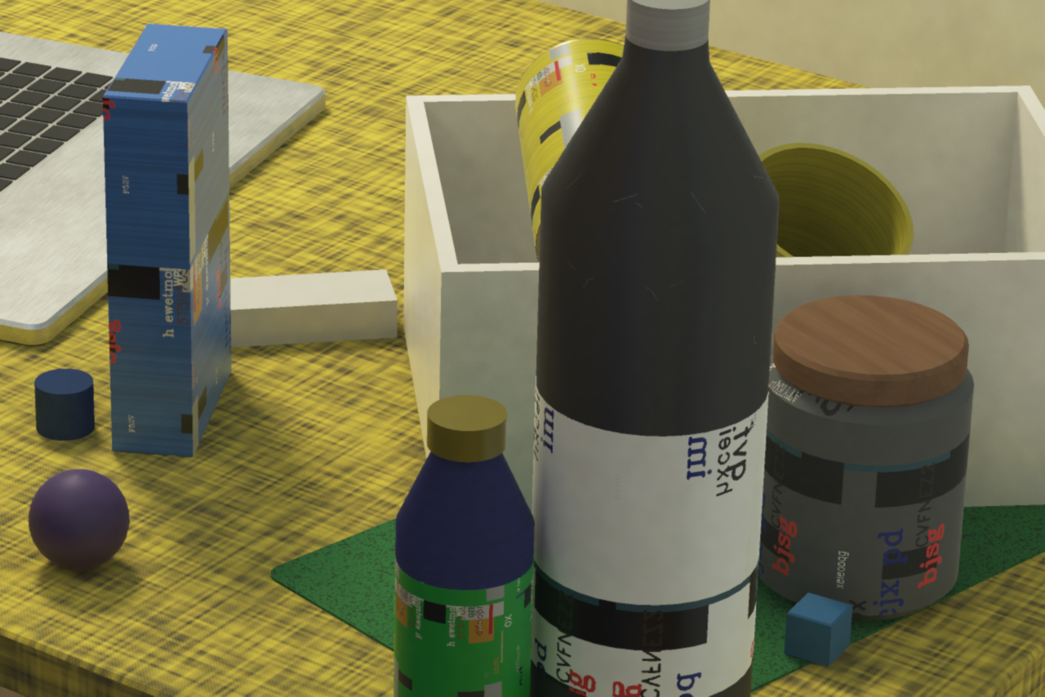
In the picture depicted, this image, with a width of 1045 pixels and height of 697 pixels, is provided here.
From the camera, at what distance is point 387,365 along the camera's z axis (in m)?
1.775

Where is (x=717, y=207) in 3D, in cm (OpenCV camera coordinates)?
(7.0, -5.1, 134.2)

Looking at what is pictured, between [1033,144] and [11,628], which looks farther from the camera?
[1033,144]

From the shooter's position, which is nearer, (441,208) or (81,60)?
(441,208)

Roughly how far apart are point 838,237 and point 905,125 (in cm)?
8.7

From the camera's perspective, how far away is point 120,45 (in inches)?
84.42

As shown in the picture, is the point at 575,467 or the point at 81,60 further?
the point at 81,60

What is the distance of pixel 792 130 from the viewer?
178.0 cm

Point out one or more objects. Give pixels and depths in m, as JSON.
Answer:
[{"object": "jar", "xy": [865, 455], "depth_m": 1.522}, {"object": "box", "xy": [168, 238], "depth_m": 1.638}]

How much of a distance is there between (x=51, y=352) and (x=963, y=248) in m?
0.443

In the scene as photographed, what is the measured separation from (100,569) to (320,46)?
2.046 feet

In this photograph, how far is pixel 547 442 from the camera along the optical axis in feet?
4.588

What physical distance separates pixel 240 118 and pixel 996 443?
1.787 feet

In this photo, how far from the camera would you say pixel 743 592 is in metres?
1.422

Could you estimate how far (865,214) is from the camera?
1.711m

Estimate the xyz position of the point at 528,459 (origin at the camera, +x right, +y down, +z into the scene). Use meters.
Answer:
(0.003, 0.048, 1.624)

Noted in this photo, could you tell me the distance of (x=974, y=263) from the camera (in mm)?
1605

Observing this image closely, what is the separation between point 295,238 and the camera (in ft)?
6.250
